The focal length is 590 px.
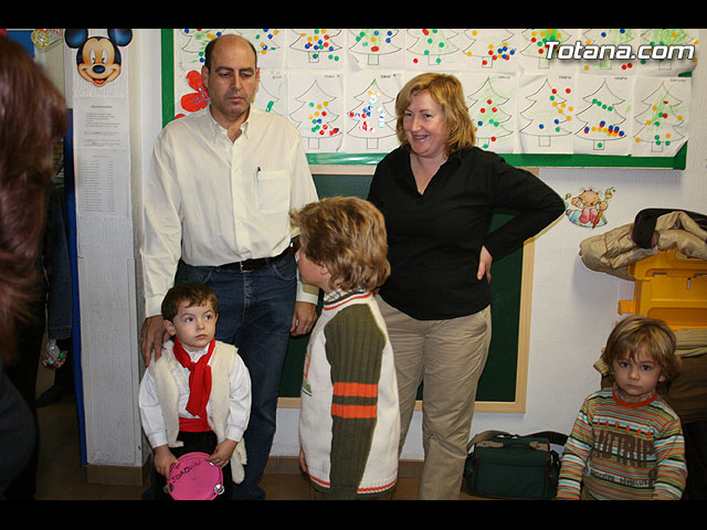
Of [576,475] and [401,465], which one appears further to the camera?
[401,465]

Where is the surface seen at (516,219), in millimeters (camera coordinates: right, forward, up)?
(599, 2158, 169)

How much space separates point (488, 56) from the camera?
8.36 feet

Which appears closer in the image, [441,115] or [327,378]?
[327,378]

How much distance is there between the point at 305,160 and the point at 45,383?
279cm

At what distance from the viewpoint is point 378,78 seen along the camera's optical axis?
2.58 meters

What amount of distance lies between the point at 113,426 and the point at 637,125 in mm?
2706

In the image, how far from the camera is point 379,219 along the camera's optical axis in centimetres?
162

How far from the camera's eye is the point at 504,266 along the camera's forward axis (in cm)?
270

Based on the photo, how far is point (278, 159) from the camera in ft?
7.41

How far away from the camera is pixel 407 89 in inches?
80.0

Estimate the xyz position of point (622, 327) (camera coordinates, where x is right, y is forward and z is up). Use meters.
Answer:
(0.95, 2.08, -0.22)

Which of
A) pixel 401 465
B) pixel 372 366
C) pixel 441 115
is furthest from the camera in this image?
pixel 401 465

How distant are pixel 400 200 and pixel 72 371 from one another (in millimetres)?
2804

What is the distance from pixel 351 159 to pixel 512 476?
1575mm

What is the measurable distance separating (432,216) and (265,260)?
655mm

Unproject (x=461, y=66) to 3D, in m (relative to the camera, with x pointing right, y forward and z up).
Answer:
(0.47, 2.56, 0.86)

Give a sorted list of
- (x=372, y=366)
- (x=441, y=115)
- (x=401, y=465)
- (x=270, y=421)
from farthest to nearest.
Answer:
(x=401, y=465), (x=270, y=421), (x=441, y=115), (x=372, y=366)

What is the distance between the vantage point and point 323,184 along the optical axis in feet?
8.74

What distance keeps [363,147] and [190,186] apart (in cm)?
83

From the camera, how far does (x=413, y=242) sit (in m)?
2.03

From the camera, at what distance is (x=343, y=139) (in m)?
2.62

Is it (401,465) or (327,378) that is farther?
(401,465)
